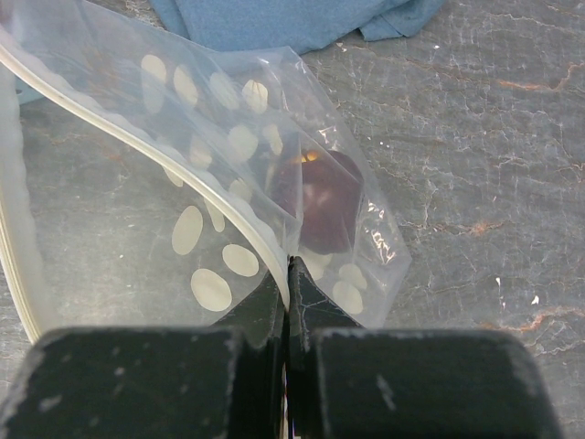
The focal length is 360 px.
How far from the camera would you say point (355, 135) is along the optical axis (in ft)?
1.157

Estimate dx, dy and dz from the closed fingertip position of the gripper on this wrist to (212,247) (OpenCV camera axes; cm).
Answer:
(-6.9, 0.7, 16.5)

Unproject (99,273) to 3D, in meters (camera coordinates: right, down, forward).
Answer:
(-0.161, 0.044, 0.296)

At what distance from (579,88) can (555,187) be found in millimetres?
127

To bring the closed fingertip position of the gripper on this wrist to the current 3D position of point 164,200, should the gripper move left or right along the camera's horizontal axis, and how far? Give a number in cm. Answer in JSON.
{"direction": "left", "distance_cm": 11.1}

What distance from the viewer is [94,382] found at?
0.103 ft

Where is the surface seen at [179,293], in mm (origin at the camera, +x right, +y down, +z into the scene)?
(-97, 62, 305)

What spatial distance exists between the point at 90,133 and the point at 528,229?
441 mm

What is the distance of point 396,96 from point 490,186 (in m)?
0.137

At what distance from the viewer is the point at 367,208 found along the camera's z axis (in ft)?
1.123

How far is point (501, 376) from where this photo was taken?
31mm

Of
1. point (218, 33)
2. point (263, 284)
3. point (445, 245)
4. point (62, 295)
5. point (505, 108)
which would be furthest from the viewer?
point (505, 108)

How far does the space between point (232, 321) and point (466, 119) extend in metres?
0.380

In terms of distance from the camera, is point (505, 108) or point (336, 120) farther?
point (505, 108)

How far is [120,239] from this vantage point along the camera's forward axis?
0.302m

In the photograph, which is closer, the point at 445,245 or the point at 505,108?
the point at 445,245

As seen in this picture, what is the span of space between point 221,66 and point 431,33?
0.773ft

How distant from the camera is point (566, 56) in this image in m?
0.413

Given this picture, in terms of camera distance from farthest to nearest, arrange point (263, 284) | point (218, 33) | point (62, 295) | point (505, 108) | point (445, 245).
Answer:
point (505, 108) → point (445, 245) → point (218, 33) → point (62, 295) → point (263, 284)

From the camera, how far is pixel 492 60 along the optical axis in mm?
394

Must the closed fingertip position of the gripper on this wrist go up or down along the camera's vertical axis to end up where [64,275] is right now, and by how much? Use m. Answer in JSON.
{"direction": "down", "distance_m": 0.028}

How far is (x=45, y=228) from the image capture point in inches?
11.53

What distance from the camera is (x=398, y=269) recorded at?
1.124 feet

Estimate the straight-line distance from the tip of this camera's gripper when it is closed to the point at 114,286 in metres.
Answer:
0.212

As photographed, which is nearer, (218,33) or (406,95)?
(218,33)

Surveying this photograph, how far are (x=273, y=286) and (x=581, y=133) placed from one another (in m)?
0.463

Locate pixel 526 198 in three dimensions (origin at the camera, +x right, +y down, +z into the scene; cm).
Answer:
(25.1, -2.3, 37.9)
